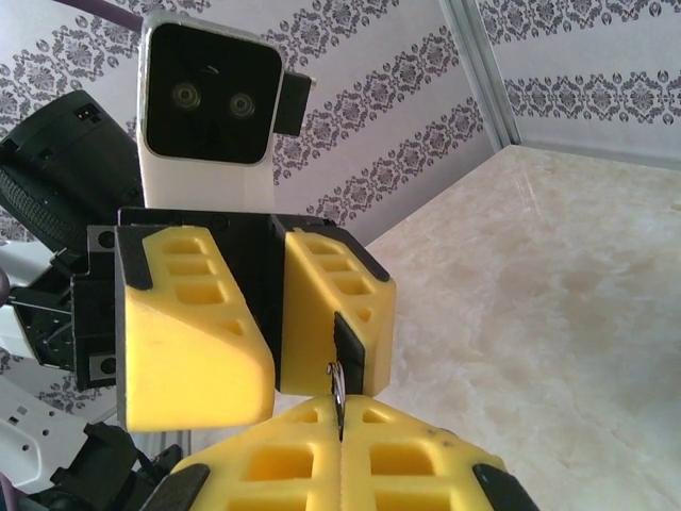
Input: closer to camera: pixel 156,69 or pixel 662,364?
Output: Pixel 156,69
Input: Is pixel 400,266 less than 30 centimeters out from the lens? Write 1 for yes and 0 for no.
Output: 0
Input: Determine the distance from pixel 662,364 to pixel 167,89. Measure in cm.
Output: Around 40.5 centimeters
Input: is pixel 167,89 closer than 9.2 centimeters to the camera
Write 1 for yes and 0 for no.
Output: 0
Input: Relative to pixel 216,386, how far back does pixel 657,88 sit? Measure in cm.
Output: Around 41.8 centimeters
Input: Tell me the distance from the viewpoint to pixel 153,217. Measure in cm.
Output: Around 14.0 centimeters
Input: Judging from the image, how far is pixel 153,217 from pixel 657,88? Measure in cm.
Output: Around 61.0 centimeters
